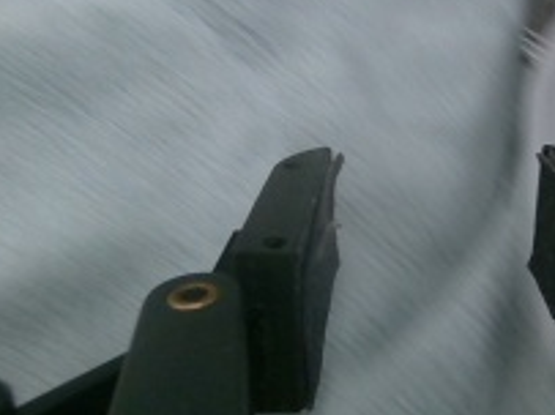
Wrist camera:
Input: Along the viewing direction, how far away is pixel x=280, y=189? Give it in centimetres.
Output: 9.4 centimetres
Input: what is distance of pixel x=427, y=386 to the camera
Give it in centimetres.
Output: 14.1 centimetres
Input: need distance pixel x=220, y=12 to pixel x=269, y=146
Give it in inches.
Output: 2.0 inches
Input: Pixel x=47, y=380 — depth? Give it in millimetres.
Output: 117 millimetres
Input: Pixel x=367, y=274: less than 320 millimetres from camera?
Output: yes
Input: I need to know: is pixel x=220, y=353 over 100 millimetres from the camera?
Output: no
